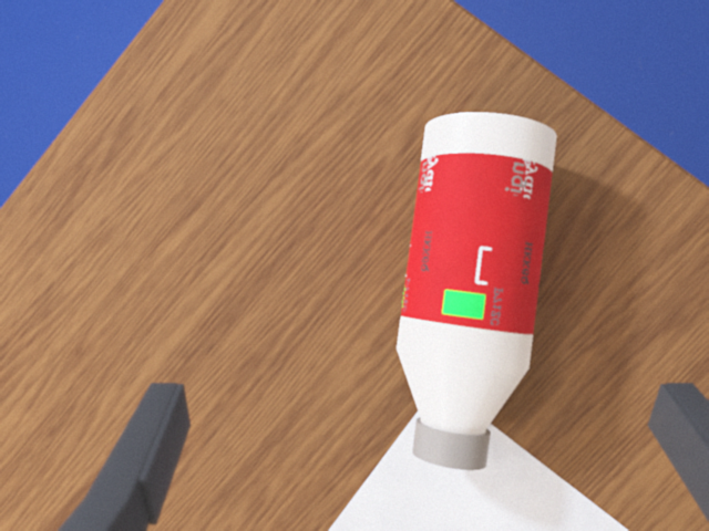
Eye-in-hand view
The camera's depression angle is 76 degrees.
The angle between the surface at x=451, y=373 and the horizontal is 27 degrees.
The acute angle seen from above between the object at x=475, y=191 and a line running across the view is 82 degrees.
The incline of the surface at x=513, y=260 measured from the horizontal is 35 degrees.
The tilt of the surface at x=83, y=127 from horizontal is 0 degrees.
